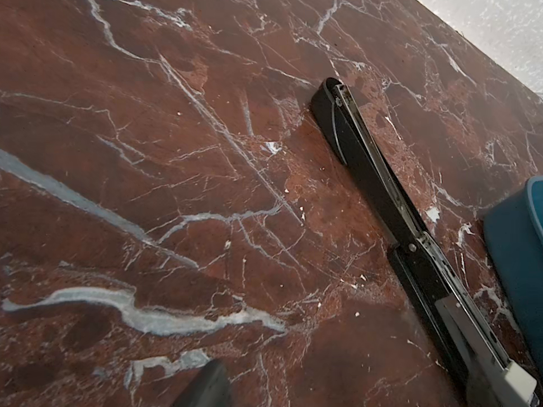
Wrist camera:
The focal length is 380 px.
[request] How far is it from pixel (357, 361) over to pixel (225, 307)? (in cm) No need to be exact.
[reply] 9 centimeters
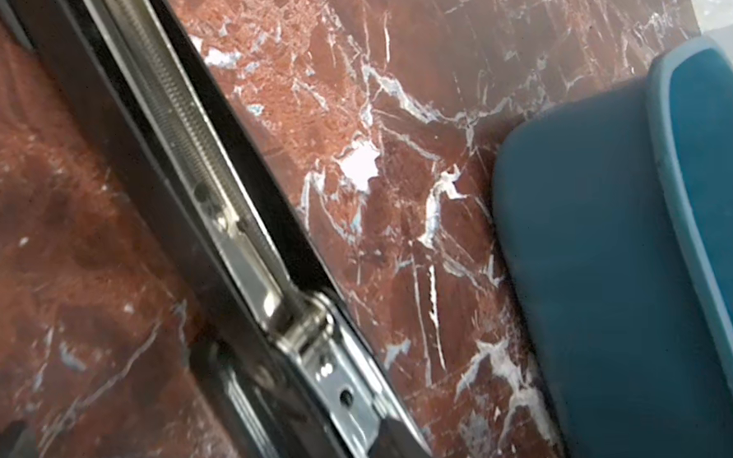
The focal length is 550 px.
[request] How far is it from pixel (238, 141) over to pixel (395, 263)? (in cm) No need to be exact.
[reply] 9 centimeters
